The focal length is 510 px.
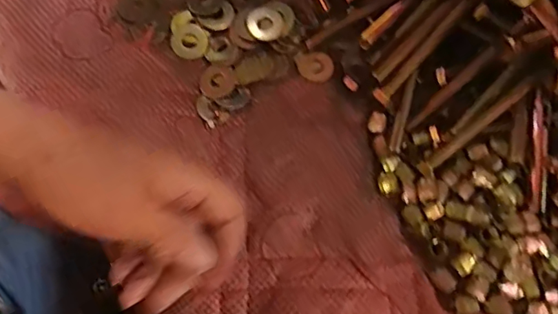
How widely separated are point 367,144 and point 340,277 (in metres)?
0.086

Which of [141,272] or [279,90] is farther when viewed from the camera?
[279,90]

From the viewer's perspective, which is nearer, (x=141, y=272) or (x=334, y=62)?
(x=141, y=272)

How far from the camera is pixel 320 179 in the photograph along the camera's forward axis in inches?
12.57

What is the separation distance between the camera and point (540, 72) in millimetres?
319

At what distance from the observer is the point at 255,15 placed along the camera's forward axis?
339 millimetres

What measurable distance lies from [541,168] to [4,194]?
0.370 metres

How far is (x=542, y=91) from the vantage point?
0.329 meters

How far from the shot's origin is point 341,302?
0.978 feet

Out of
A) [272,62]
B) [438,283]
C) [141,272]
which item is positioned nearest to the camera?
[141,272]

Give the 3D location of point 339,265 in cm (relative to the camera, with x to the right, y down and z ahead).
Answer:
(3.5, 6.4, 30.5)

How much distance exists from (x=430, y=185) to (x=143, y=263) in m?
0.175

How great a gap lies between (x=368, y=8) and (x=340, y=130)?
0.086 metres

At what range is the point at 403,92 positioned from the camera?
0.331 m

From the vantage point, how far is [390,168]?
326 millimetres

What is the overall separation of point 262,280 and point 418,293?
9.2 cm

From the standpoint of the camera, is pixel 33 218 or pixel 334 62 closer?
pixel 334 62

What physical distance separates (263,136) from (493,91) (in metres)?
0.146

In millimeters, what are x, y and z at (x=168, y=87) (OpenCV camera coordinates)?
(-72, -45, 324)

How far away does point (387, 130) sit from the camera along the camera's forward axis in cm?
33.1

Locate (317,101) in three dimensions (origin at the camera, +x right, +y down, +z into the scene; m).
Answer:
(0.025, -0.037, 0.337)

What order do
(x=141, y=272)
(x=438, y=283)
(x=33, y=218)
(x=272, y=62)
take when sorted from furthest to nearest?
(x=33, y=218)
(x=272, y=62)
(x=438, y=283)
(x=141, y=272)

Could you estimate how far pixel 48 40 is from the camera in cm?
31.7
